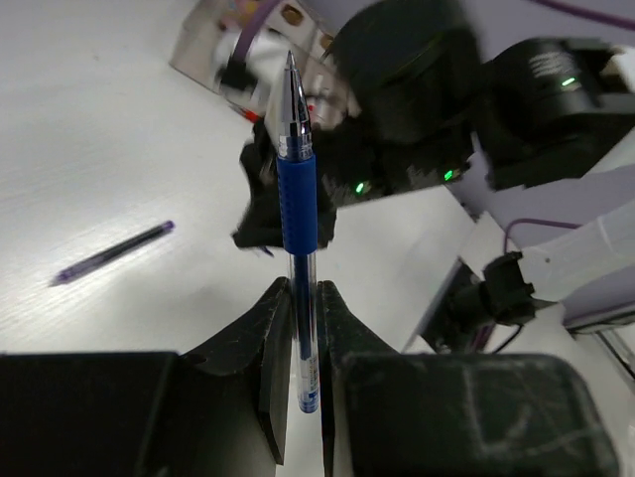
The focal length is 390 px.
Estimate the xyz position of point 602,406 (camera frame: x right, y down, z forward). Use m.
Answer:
(0.542, 0.312, 0.737)

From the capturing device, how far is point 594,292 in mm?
749

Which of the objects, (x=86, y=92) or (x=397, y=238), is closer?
(x=86, y=92)

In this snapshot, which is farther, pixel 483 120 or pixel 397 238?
pixel 397 238

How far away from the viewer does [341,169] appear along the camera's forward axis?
25.9 cm

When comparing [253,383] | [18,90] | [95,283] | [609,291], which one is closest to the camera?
[253,383]

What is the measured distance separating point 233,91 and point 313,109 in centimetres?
39.4

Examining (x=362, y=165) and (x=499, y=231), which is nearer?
(x=362, y=165)

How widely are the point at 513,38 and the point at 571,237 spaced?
39.0 centimetres

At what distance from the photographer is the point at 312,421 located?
394 millimetres

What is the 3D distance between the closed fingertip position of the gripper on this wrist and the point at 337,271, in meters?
0.36

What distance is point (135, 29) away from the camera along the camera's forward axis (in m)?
0.49

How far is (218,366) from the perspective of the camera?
0.226 ft

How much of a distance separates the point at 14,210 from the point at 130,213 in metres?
0.09

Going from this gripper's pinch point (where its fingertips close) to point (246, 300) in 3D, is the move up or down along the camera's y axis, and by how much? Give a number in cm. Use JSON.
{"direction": "down", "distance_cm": 4.3}

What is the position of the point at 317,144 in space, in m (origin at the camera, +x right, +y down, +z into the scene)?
(-0.002, -0.068, 0.267)

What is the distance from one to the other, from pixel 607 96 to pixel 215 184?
371 millimetres

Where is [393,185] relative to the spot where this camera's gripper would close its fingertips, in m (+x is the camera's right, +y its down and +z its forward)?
(0.054, -0.055, 0.105)

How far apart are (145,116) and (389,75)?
35.2 centimetres

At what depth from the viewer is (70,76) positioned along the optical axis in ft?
1.34

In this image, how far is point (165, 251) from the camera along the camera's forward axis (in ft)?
1.26

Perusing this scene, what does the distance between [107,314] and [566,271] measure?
0.48 meters

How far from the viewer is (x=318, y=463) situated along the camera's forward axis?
1.246ft

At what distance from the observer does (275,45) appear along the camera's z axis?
9.73 inches

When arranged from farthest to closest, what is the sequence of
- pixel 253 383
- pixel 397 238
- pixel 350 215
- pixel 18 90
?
pixel 397 238 > pixel 350 215 > pixel 18 90 > pixel 253 383

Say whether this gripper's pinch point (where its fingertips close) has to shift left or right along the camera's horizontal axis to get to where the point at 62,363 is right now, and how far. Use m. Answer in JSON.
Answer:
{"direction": "left", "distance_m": 0.017}

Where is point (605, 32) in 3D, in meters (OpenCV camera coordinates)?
(0.423, -0.314, 0.571)
